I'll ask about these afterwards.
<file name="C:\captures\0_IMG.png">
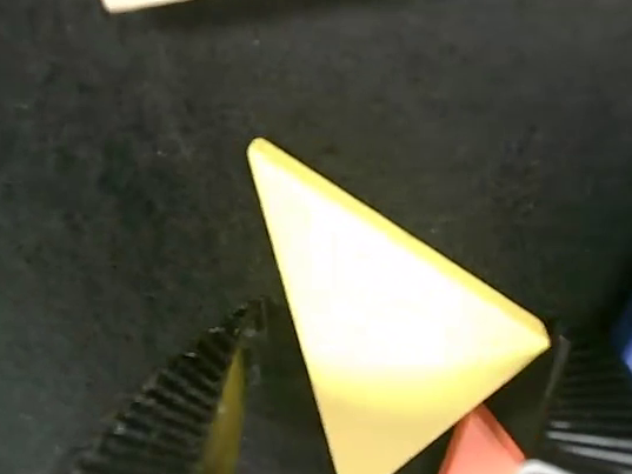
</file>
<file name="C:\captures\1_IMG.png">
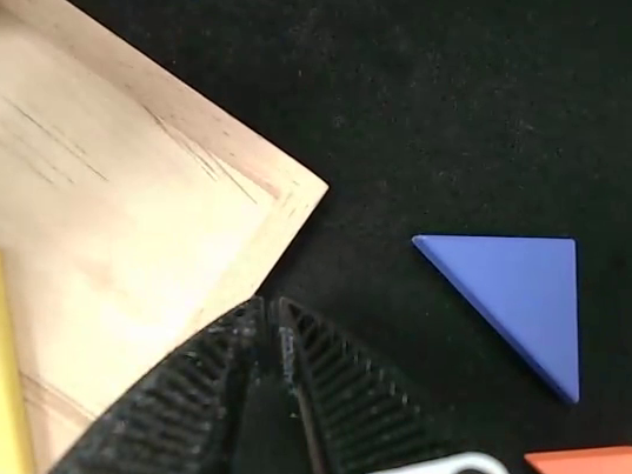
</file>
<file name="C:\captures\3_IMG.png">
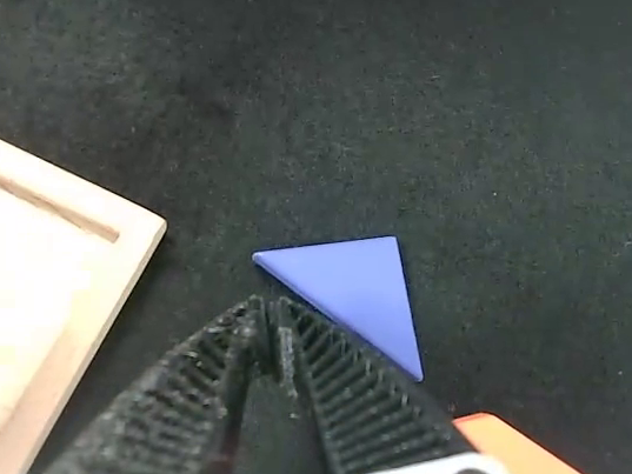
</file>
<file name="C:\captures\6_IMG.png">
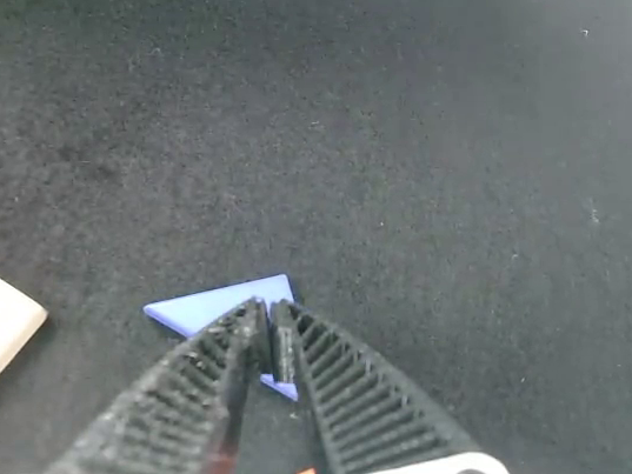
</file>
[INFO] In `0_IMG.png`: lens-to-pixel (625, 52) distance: 3.4 inches
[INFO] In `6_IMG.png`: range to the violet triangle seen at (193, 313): 6.8 inches
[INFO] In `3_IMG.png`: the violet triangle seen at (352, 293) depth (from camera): 6.7 inches
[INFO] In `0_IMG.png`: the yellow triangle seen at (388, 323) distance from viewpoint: 4.3 inches
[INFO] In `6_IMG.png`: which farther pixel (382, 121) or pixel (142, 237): pixel (382, 121)
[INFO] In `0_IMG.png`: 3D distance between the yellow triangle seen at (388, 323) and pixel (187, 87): 2.3 inches
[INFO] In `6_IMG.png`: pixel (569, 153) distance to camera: 9.7 inches
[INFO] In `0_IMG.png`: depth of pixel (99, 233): 4.4 inches
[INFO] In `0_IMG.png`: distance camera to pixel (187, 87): 3.8 inches
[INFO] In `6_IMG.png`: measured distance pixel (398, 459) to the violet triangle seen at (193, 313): 4.0 inches
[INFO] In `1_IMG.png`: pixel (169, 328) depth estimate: 5.7 inches
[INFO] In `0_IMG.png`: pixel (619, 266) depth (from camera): 4.0 inches
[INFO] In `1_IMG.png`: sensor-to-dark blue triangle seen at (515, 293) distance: 6.1 inches
